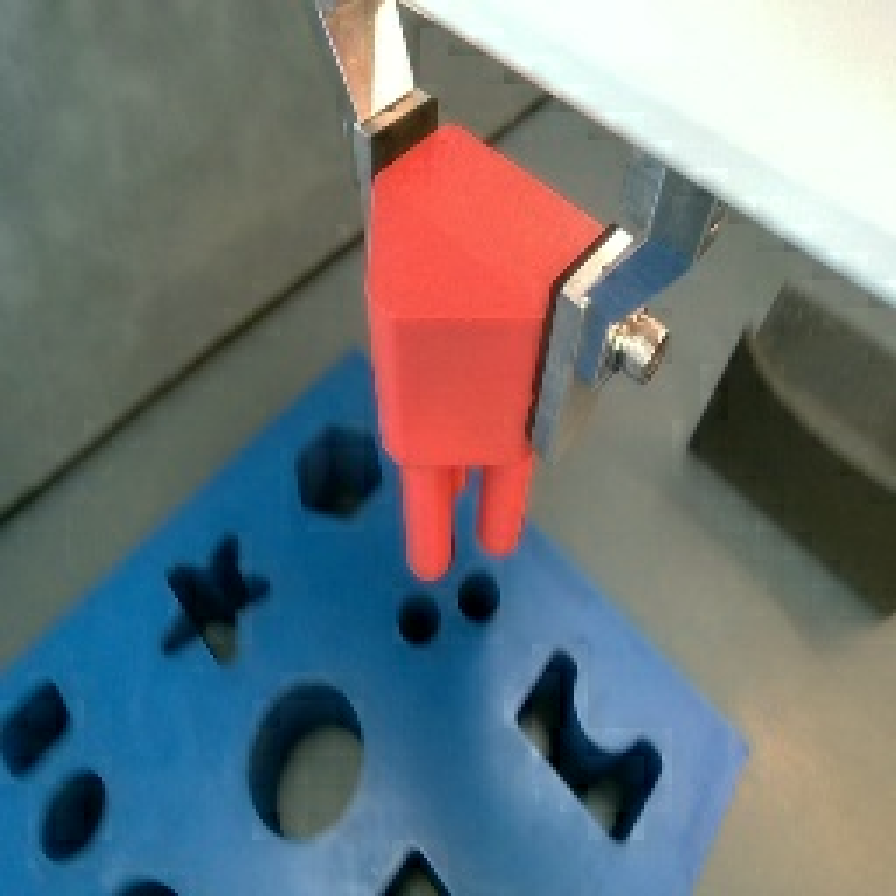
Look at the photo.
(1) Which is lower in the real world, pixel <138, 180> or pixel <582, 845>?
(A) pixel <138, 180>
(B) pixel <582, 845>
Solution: B
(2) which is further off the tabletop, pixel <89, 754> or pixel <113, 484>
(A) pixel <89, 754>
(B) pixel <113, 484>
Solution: A
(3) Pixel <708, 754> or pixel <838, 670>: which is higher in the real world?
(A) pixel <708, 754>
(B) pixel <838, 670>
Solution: A
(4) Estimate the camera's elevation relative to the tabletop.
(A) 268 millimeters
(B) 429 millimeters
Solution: A
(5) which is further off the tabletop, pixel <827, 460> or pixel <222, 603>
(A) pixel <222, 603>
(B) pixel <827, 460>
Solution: B
